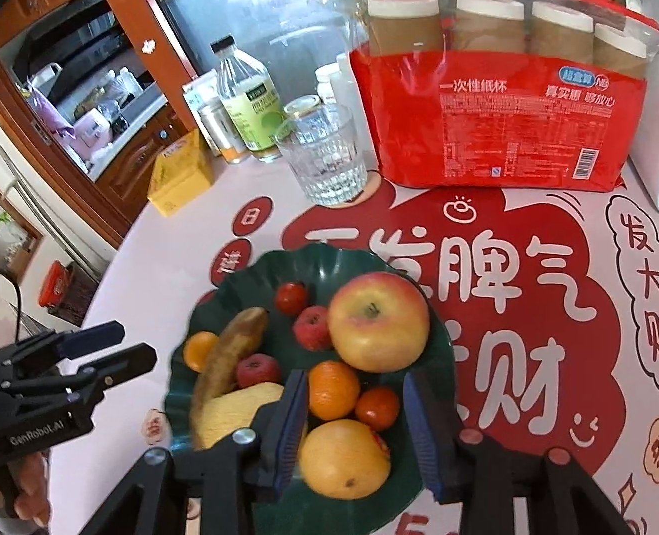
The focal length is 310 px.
<question>Which sits in front relative to the camera, the mandarin @ (334, 388) or the surface at (277, 127)? Answer in a sentence.</question>
<answer>Of the two, the mandarin @ (334, 388) and the surface at (277, 127), the one nearest the camera is the mandarin @ (334, 388).</answer>
<question>When you look at this photo, can you tell me which of the two, the yellow-orange fruit @ (345, 460) or the surface at (538, 211), is positioned farther away from the camera that took it? Answer in a sentence.</question>
<answer>Of the yellow-orange fruit @ (345, 460) and the surface at (538, 211), the more remote from the camera is the surface at (538, 211).</answer>
<question>Compare the depth of the surface at (334, 443) and the surface at (429, 410). Which is farther? Answer in a sentence.</question>
<answer>Of the surface at (334, 443) and the surface at (429, 410), the more distant from the viewpoint is the surface at (334, 443).</answer>
<question>Depth of the surface at (545, 357) from the viewer? Answer in a sentence.</question>
<answer>From the lens, the surface at (545, 357) is about 7.0 in away.</answer>
<question>What depth would a depth sensor at the camera report for the surface at (441, 219)? Answer in a sentence.</question>
<answer>The distance from the camera to the surface at (441, 219) comes out to 10.9 in.</answer>
